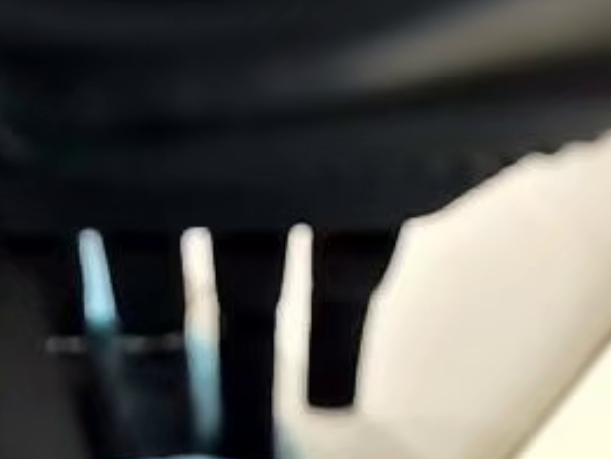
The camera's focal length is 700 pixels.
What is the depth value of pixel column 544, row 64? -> 57 millimeters
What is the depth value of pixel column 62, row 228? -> 65 millimeters
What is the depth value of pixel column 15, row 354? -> 59 millimeters
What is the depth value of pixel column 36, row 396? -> 61 millimeters
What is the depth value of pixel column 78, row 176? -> 60 millimeters
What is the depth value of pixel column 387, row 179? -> 64 millimeters
